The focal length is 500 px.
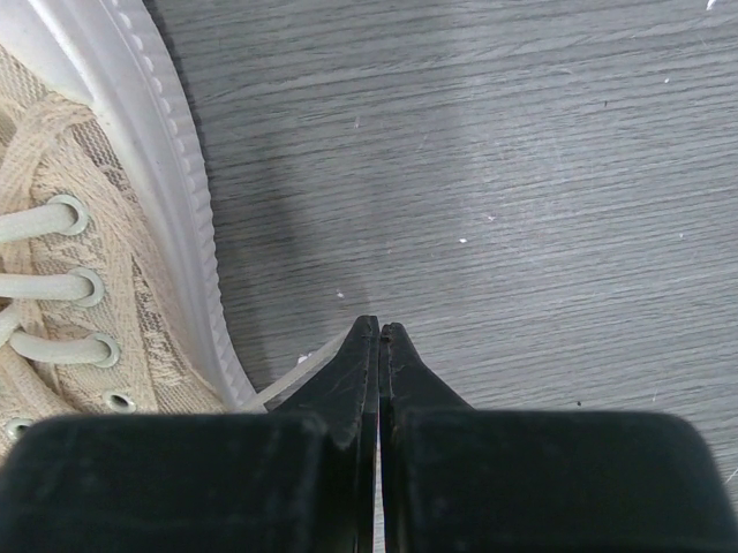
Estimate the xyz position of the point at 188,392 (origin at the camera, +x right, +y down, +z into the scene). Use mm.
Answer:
(-43, 28, 120)

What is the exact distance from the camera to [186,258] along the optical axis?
0.406ft

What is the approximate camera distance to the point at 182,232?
0.124m

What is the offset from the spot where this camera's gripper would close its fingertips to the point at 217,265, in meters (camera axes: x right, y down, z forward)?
(-0.052, -0.021, 0.013)

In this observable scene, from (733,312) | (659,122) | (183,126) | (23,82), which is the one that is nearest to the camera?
(23,82)

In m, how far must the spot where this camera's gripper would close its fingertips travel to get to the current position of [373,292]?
0.024

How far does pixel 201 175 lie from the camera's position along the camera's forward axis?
14.2cm

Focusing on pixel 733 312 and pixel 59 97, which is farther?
pixel 733 312

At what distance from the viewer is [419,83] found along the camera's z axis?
149 mm

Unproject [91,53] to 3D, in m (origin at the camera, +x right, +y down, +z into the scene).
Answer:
(-0.057, -0.046, 0.105)

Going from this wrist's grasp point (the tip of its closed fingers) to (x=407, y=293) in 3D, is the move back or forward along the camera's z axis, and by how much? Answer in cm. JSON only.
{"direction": "forward", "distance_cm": 2.2}

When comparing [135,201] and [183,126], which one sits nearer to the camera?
[135,201]

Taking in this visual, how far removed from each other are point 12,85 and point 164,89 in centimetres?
3.3

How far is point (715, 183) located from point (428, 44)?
0.360ft

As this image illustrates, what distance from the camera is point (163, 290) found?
0.380ft

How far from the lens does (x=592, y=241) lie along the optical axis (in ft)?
0.554

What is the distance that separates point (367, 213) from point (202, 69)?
63mm

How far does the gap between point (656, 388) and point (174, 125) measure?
0.193m

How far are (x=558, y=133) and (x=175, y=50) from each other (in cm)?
11.7

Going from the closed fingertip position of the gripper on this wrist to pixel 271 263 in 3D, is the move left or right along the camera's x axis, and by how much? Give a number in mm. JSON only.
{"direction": "left", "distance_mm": 35}

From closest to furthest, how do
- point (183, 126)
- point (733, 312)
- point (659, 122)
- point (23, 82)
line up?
point (23, 82), point (183, 126), point (659, 122), point (733, 312)

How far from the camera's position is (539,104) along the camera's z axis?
0.153 m

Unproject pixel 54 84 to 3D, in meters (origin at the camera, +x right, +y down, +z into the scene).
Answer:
(-0.062, -0.038, 0.101)

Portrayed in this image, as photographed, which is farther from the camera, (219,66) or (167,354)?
(219,66)

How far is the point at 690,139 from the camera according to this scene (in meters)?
0.159

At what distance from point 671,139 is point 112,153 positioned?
164 millimetres

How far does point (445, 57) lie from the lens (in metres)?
0.147
